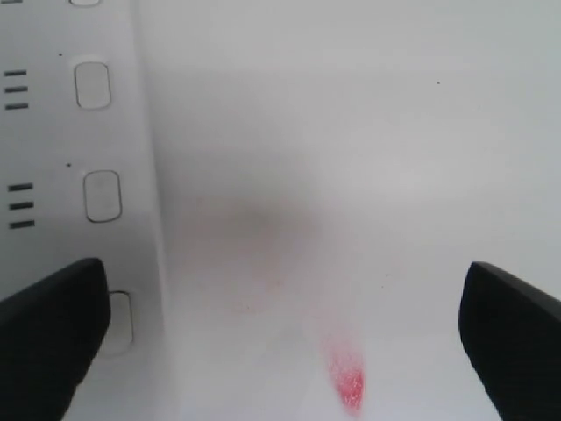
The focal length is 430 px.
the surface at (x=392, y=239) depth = 7.8in
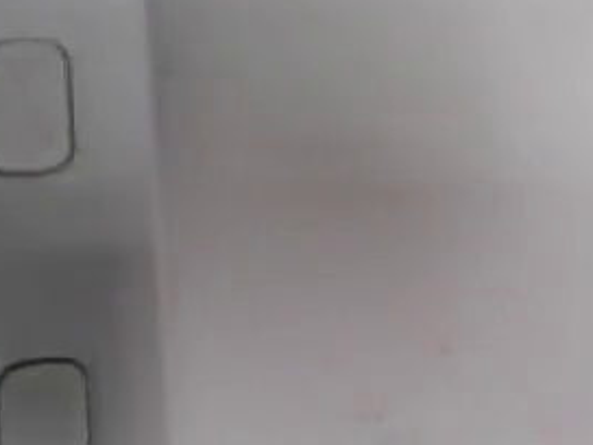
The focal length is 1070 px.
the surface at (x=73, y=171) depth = 5.8in
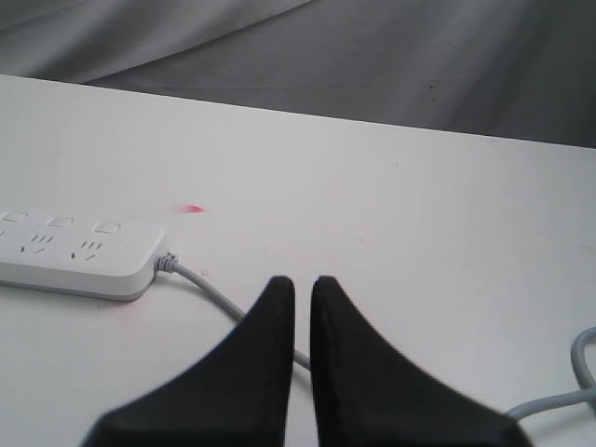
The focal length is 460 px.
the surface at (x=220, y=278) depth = 15.4in
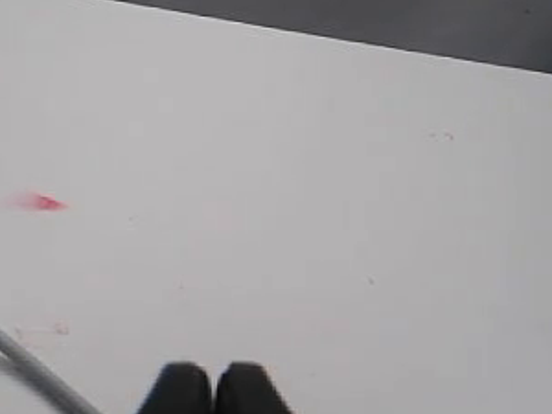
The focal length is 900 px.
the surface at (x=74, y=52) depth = 24.7in
